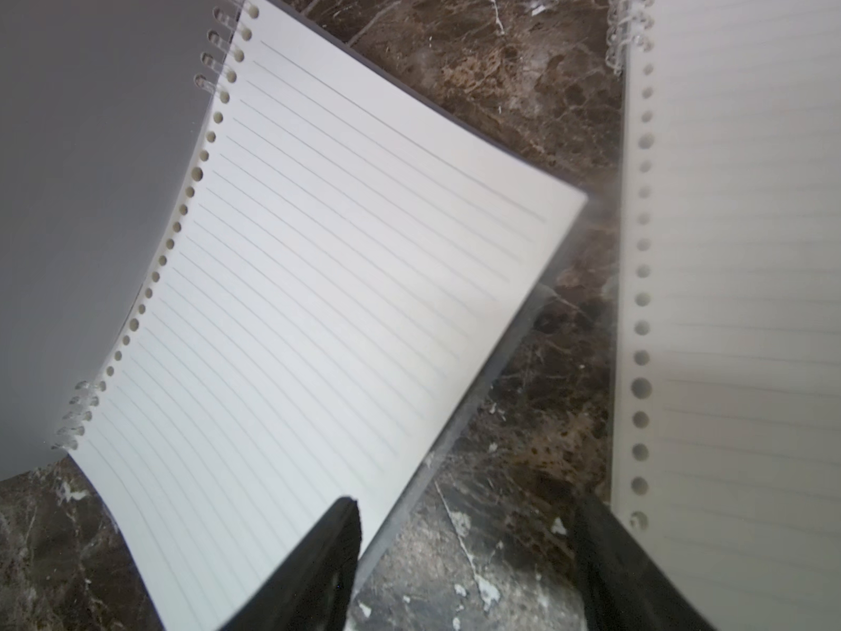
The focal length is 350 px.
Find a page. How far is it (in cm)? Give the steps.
Position in the image: (360, 244)
Edge pixels: (137, 564), (418, 101)
Size in the image = √((418 - 137)² + (564 - 101)²) = 542 px
Actual size ≈ 26.1 cm
Depth = focal length × actual size / size in the image = 350 × 26.1 / 542 = 16.9 cm
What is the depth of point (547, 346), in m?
0.137
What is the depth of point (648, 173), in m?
0.131
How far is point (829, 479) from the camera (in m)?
0.101
